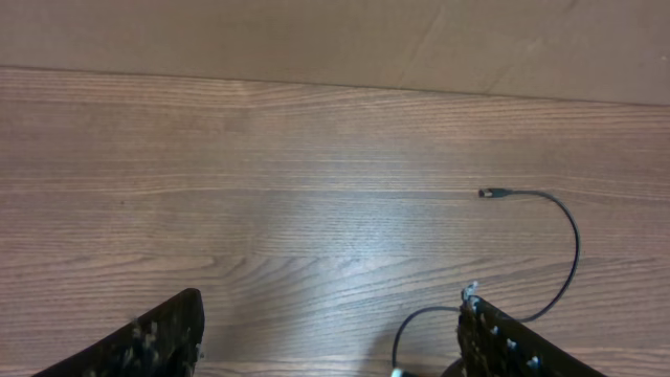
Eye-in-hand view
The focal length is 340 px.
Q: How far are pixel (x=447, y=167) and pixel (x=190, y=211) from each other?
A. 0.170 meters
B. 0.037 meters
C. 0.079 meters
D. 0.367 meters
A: D
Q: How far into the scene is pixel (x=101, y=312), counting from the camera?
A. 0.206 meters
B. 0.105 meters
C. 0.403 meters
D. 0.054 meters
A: C
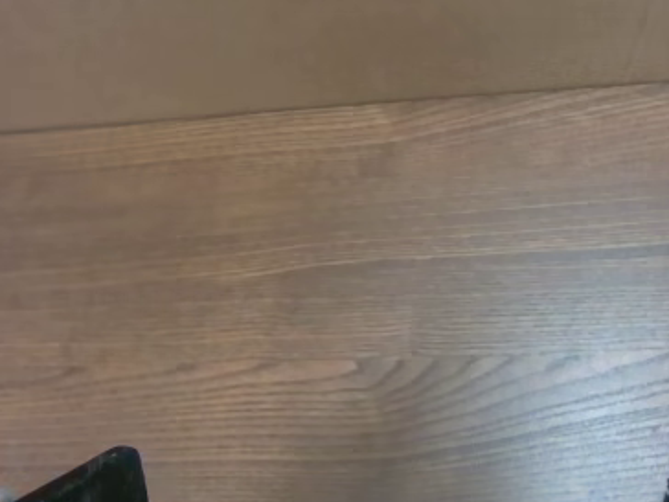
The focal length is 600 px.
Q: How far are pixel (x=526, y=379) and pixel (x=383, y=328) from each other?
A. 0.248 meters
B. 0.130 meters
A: B
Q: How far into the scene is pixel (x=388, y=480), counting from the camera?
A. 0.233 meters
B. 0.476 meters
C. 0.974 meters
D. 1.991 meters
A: B
